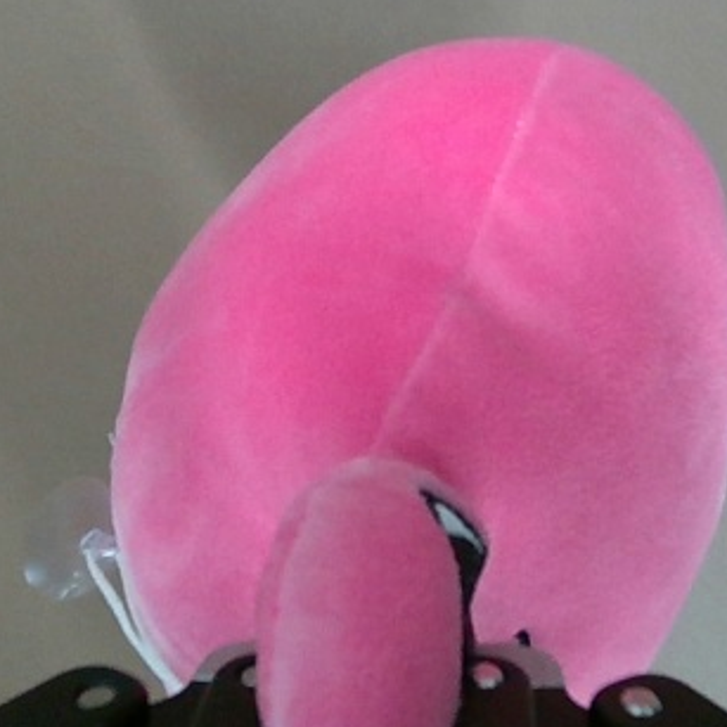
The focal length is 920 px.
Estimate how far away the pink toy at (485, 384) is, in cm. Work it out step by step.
Actual size ≈ 15.7 cm
Opposite edges: (155, 645), (721, 200)
Size in pixels = √((721 − 155)² + (645 − 200)²) = 720 px
Depth = focal length × actual size / size in pixels = 920 × 15.7 / 720 = 20.1 cm
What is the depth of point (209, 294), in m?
0.193
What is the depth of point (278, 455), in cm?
17.5
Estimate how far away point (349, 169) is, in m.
0.196
